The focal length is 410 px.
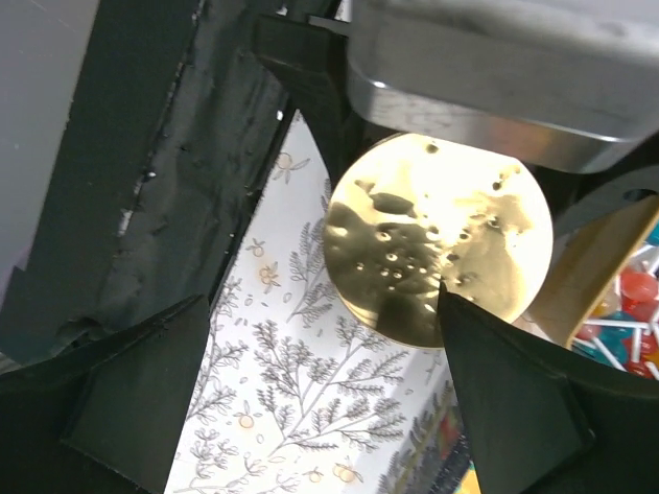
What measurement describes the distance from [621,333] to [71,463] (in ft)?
0.71

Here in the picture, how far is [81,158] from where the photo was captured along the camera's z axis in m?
0.24

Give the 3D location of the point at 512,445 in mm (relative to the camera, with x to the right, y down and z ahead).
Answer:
(41, 44, 91)

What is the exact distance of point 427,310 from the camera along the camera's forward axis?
15.3cm

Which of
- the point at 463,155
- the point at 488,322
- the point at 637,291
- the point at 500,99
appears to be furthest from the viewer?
the point at 637,291

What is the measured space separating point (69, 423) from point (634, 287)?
0.732 feet

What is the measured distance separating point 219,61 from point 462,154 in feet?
0.47

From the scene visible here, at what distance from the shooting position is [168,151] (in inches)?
9.09

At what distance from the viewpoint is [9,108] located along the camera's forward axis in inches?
9.54

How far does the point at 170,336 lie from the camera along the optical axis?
0.375 ft

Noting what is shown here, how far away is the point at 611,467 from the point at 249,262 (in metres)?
0.20

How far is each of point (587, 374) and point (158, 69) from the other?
9.34 inches

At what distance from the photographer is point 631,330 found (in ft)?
0.61

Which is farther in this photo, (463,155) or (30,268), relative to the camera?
(30,268)

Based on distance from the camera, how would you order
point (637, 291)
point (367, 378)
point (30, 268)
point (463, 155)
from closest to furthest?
point (463, 155) → point (637, 291) → point (367, 378) → point (30, 268)

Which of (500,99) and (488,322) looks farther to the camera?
(488,322)

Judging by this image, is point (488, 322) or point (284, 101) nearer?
point (488, 322)

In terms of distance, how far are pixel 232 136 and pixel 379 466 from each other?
21.1cm

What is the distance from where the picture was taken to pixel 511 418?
0.09 meters

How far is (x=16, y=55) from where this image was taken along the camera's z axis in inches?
9.28

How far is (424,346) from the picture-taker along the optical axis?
0.509ft

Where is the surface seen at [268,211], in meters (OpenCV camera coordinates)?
(-0.033, -0.020, 0.226)

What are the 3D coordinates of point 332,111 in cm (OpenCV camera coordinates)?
(0.1, -4.4, 13.4)
